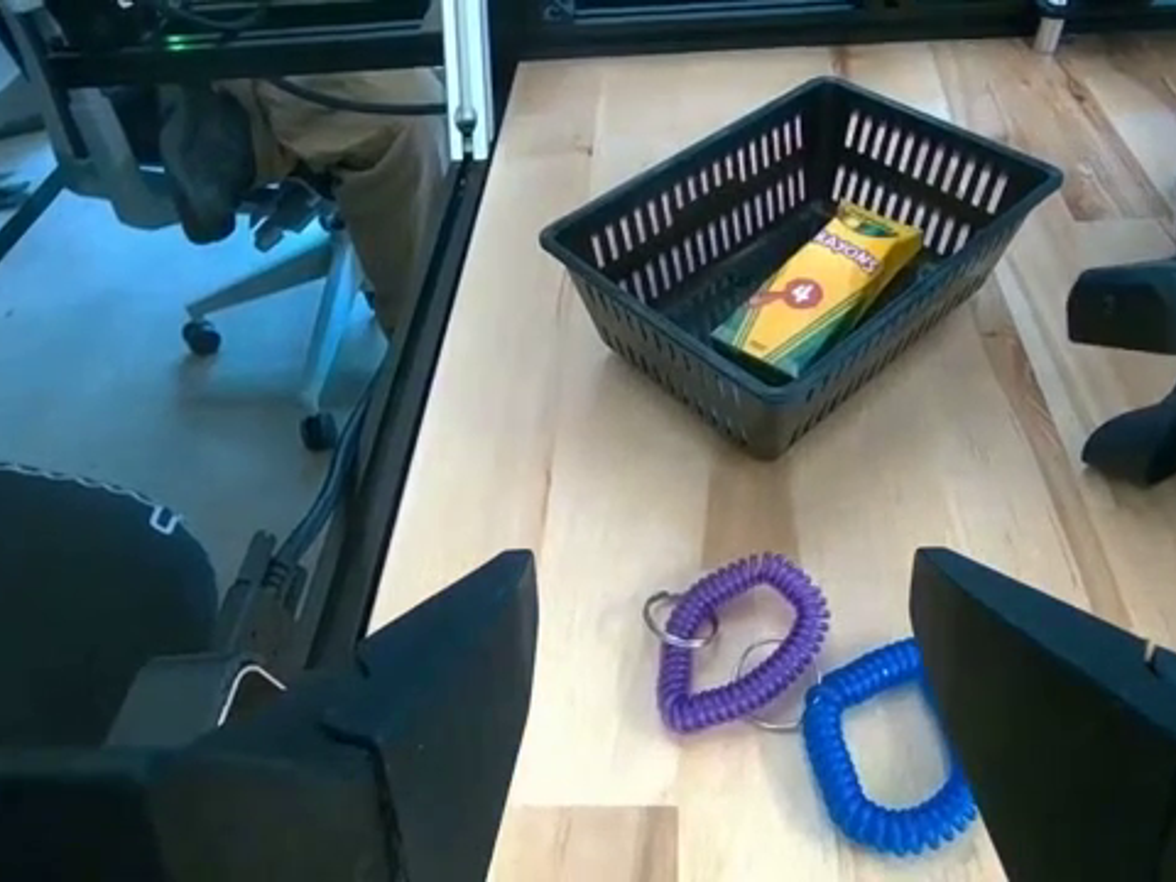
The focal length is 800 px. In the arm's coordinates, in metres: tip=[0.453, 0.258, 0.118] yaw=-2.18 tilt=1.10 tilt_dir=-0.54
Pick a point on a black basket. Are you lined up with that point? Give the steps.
Black basket: pixel (667, 248)
Where the gripper would land if it went straight down: (768, 834)
Gap right in the image ≈ -0.022 m
Gap up in the image ≈ 0.204 m
Image right, in the arm's axes = (cos(yaw), sin(yaw)) = (cos(-2.18), sin(-2.18)) = (-0.572, -0.820)
Image up, in the arm's axes = (-sin(yaw), cos(yaw)) = (0.820, -0.572)
Move = gap right · image right + gap up · image up = -0.022 · (-0.572, -0.820) + 0.204 · (0.820, -0.572) = (0.180, -0.099) m
Target = tip + move = (0.453, 0.258) + (0.180, -0.099) = (0.633, 0.159) m
Distance to move = √(0.180² + (-0.099)²) = 0.205 m
Lined up (within 0.02 m)? 0.205 ≥ 0.02, so no
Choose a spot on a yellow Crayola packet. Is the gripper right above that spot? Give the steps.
Yellow Crayola packet: pixel (821, 292)
Where the gripper would land if it went straight down: (768, 834)
Gap right in the image ≈ 0.035 m
Gap up in the image ≈ 0.182 m
Image right, in the arm's axes = (cos(yaw), sin(yaw)) = (cos(-2.18), sin(-2.18)) = (-0.572, -0.820)
Image up, in the arm's axes = (-sin(yaw), cos(yaw)) = (0.820, -0.572)
Move = gap right · image right + gap up · image up = 0.035 · (-0.572, -0.820) + 0.182 · (0.820, -0.572) = (0.129, -0.133) m
Target = tip + move = (0.453, 0.258) + (0.129, -0.133) = (0.582, 0.125) m
Distance to move = √(0.129² + (-0.133)²) = 0.185 m
Lined up (within 0.02 m)? 0.185 ≥ 0.02, so no
